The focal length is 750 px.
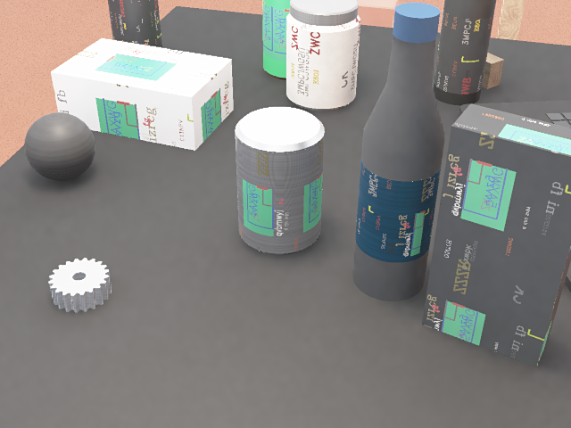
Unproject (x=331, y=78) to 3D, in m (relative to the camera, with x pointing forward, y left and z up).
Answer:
(0.847, -0.052, 0.154)

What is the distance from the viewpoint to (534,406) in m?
0.514

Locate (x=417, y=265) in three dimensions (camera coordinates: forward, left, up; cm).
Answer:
(58.9, -10.5, -4.1)

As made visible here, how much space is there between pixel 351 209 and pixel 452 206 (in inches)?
8.09

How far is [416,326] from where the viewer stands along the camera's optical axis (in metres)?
0.579

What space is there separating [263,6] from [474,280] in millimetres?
512

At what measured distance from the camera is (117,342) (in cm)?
56.4

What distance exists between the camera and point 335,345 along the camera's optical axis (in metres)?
0.562

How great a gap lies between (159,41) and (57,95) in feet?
0.558

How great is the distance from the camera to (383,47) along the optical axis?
3.397ft

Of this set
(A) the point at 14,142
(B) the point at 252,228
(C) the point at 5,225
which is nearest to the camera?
(B) the point at 252,228

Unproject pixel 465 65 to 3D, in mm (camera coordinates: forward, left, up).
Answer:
(862, -209, 172)

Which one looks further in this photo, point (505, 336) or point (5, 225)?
point (5, 225)

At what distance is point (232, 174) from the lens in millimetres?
761

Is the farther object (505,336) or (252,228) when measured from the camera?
(252,228)

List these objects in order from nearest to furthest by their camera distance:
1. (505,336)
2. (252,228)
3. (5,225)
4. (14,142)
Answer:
(505,336)
(252,228)
(5,225)
(14,142)

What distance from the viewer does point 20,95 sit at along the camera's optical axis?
9.013 feet

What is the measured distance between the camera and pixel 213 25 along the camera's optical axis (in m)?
1.099

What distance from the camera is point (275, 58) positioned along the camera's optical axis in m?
0.931

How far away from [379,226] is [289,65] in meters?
0.356

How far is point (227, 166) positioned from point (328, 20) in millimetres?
197

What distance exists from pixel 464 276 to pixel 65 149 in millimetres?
392
